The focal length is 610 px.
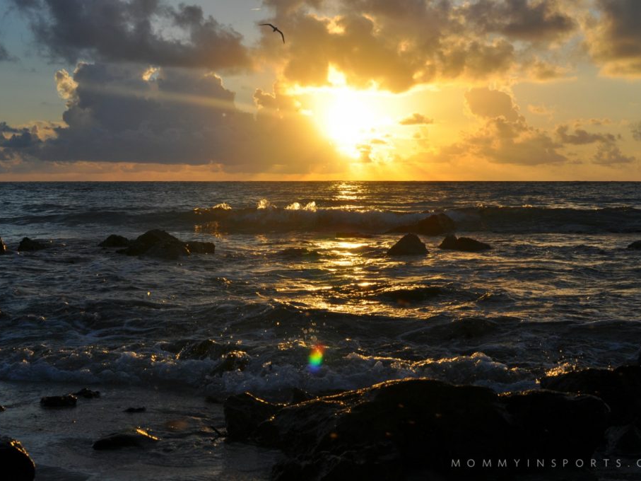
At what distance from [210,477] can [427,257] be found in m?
15.5

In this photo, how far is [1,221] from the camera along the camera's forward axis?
4126cm

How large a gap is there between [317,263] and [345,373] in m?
10.9

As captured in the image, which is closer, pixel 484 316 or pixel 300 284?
pixel 484 316

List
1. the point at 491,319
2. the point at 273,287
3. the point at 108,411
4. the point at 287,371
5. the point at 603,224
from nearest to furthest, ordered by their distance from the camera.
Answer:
the point at 108,411
the point at 287,371
the point at 491,319
the point at 273,287
the point at 603,224

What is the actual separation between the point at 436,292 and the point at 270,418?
784 centimetres

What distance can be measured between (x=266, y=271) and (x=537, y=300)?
757 cm

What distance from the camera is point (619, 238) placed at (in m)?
27.4

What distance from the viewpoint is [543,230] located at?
105ft

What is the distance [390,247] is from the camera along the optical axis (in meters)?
22.4

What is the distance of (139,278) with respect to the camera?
52.6ft

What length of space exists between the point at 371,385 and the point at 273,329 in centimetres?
307

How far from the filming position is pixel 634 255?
1968cm

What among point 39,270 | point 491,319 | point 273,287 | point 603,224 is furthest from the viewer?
point 603,224

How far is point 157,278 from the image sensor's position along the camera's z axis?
630 inches

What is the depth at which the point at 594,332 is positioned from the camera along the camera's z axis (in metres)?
10.0

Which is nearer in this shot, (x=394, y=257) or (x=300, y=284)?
(x=300, y=284)

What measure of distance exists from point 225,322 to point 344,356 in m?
3.06

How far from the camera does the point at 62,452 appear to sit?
5.71m

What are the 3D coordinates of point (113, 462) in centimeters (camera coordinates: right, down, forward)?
(-184, 197, 549)

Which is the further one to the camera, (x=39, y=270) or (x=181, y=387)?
(x=39, y=270)

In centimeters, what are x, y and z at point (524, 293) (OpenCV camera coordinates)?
(451, 116, 1347)

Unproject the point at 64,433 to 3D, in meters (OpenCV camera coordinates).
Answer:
(-2.57, 1.94, 6.19)
